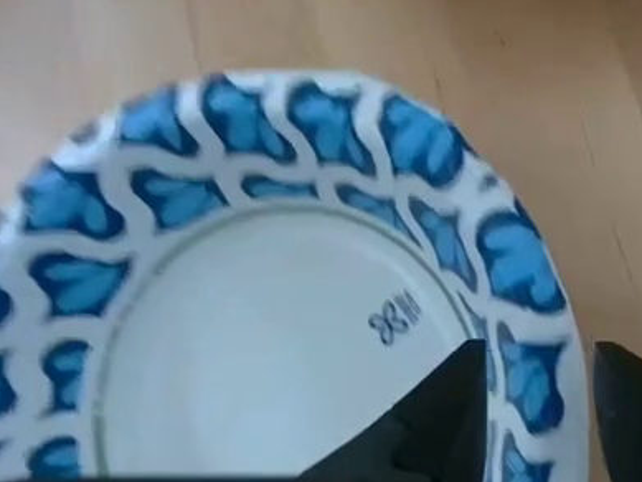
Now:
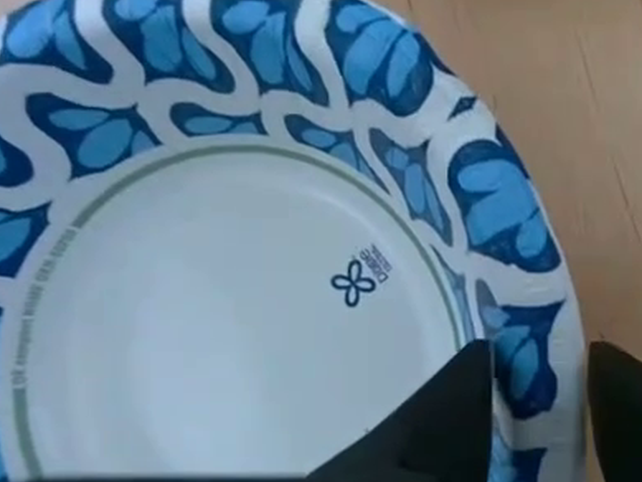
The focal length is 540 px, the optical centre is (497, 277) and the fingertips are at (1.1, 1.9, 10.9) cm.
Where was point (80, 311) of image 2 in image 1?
[152, 347]
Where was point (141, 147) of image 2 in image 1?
[212, 208]
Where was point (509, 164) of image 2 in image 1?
[525, 228]
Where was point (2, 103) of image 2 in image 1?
[111, 176]
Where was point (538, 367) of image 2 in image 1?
[548, 393]
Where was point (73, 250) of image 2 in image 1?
[151, 295]
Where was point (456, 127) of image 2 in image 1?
[482, 199]
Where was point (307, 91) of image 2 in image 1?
[359, 167]
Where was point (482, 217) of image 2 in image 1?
[503, 270]
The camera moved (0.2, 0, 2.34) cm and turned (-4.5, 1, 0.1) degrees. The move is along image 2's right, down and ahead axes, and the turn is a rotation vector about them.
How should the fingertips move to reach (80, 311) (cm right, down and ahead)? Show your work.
Same point in image 1: (152, 347)
Lens distortion: small
Without the rotation = (152, 347) rotated by (4.5, -1, -0.1) degrees = (141, 305)
Parallax in x = 141 − 80 = 61 px
Pixels from centre = 141 − 497 = -356 px
Depth = (focal length × move right − pixels from centre × move ahead) ÷ parallax = (540 × 0.2 − (-356) × 2.34) ÷ 61 = (108 − (-833.04)) ÷ 61 = 941.04 ÷ 61 = 15.4 cm
Right of the camera ≈ -12.1 cm
Down from the camera ≈ 1.0 cm
From the fingertips = (right, down, depth) − fingertips = (-12.1, 1.0, 15.4) − (1.1, 1.9, 10.9) = (-13.2, -0.9, 4.5) cm
Between the fingers? no
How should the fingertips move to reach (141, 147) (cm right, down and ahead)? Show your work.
Same point in image 1: (212, 208)
Lens distortion: small
Without the rotation = (212, 208) rotated by (4.5, -1, -0.1) degrees = (196, 164)
Parallax in x = 196 − 141 = 55 px
Pixels from centre = 196 − 497 = -301 px
Depth = (focal length × move right − pixels from centre × move ahead) ÷ parallax = (540 × 0.2 − (-301) × 2.34) ÷ 55 = (108 − (-704.34)) ÷ 55 = 812.34 ÷ 55 = 14.8 cm
Right of the camera = (x − centre x) × depth ÷ focal length = (141 − 497) × 14.8 ÷ 540 = -9.8 cm
Down from the camera = (y − centre y) × depth ÷ focal length = (147 − 277) × 14.8 ÷ 540 = -3.6 cm
From the fingertips = (right, down, depth) − fingertips = (-9.8, -3.6, 14.8) − (1.1, 1.9, 10.9) = (-10.9, -5.5, 3.9) cm
Between the fingers? no
